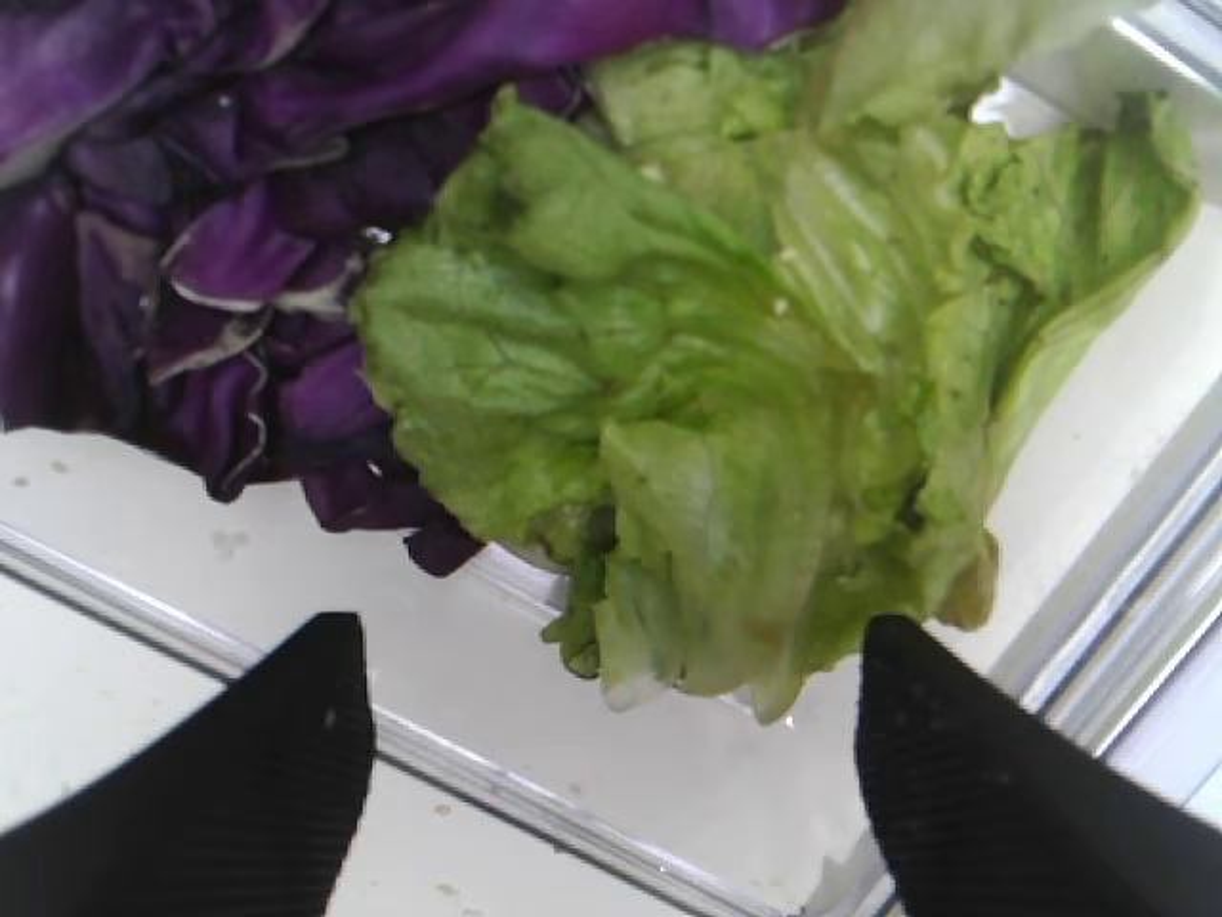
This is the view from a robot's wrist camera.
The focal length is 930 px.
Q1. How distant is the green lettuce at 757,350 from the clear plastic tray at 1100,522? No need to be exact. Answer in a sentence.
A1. The Euclidean distance from the clear plastic tray at 1100,522 to the green lettuce at 757,350 measures 0.08m.

